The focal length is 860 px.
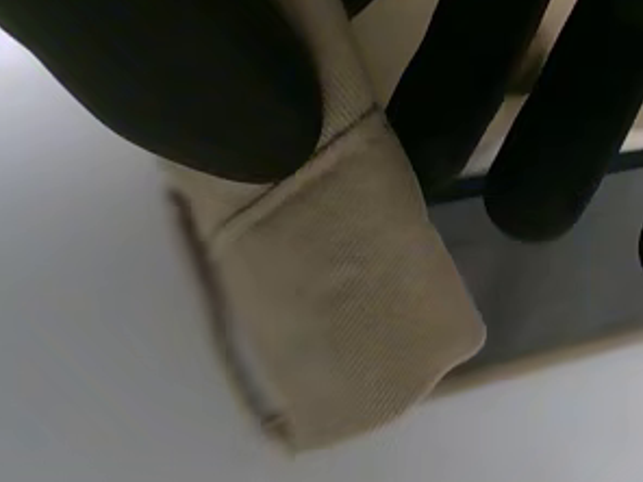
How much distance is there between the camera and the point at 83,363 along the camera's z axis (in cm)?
18.4

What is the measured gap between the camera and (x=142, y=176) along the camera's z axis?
0.188 m

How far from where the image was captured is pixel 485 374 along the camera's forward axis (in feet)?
0.642

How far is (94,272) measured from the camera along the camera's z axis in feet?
0.606

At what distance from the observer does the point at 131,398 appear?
0.592ft

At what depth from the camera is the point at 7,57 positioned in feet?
0.620

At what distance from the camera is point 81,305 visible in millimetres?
185
